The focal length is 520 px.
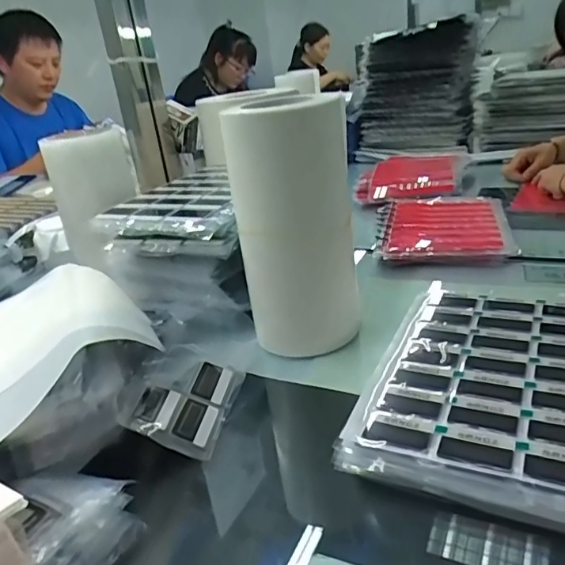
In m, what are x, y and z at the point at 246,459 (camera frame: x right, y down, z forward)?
(-0.097, 0.478, 1.406)

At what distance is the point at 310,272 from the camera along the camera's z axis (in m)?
0.62

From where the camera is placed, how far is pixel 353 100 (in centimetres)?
161.2

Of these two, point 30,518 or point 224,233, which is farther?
point 224,233

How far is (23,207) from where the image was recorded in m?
1.07

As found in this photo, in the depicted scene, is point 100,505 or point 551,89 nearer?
point 100,505

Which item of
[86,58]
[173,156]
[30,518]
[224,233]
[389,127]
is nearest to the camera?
[30,518]

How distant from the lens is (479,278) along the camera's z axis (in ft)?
2.48

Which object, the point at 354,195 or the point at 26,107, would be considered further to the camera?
the point at 26,107

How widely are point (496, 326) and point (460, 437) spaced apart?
186 millimetres

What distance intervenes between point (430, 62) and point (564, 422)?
142.7cm

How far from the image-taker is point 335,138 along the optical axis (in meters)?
0.55

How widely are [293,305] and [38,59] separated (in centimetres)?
142.2

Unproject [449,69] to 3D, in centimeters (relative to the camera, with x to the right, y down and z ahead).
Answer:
(51.4, -65.5, 159.9)

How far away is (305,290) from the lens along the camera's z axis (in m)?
0.62

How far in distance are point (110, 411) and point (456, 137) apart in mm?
1425

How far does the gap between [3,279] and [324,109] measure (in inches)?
23.82

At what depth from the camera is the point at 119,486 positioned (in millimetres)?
398

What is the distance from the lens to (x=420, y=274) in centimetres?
78.1

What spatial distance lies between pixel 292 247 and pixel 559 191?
73.7cm

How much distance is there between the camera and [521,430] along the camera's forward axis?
41.7 cm

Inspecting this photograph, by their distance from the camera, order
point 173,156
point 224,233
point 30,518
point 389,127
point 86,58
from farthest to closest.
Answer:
point 86,58
point 389,127
point 173,156
point 224,233
point 30,518

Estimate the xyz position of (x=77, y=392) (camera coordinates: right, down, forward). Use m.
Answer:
(-0.174, 0.093, 0.442)
